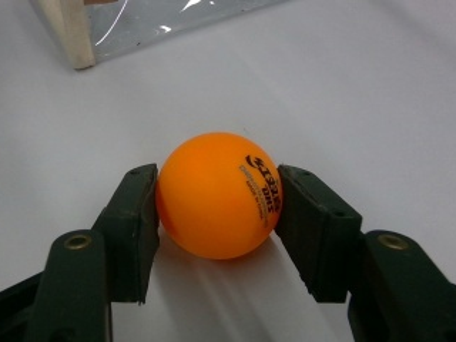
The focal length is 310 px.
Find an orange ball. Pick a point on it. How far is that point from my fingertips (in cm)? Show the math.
Where the fingertips would meet: pixel (216, 188), depth ≈ 11.2 cm
Orange ball: pixel (218, 197), depth ≈ 7.0 cm
Forward = object depth - fingertip depth = 7.0 - 11.2 = -4.2 cm
Right of the fingertips ≈ -0.3 cm
Down from the fingertips ≈ -0.1 cm
Total distance = sqrt(forward^2 + right^2 + down^2) = sqrt((-4.2)^2 + (-0.3)^2 + (-0.1)^2) = 4.2 cm
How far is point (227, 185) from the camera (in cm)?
7.0
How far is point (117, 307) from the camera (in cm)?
10.0
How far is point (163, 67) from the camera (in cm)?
15.3
